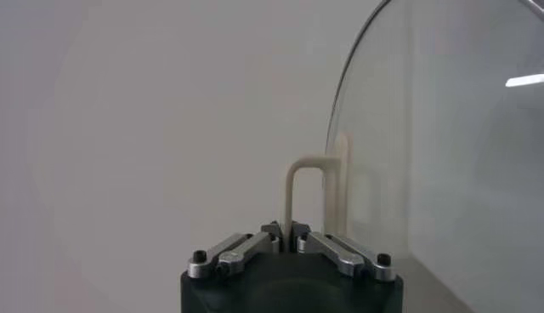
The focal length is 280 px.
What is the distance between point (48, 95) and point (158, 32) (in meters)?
0.257

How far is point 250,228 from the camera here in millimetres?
560

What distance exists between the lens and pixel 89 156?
1.841ft

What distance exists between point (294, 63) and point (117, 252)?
52.5 cm

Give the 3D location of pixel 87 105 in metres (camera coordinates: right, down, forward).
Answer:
(-0.366, -0.109, 0.551)

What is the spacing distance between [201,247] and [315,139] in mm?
315

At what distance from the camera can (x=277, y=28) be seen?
52.0 centimetres

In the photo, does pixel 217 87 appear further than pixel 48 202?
No

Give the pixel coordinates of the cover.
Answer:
(443, 145)

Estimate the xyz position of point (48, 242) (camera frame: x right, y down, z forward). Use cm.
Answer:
(-47.1, 17.2, 58.6)

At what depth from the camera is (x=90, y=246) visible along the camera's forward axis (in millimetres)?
583

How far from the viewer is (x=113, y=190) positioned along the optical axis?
0.567 meters

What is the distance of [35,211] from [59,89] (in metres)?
0.258

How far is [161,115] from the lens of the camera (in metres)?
0.546

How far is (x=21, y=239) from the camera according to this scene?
1.929ft

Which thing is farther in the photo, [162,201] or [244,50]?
[162,201]

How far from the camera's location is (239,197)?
55.6 cm
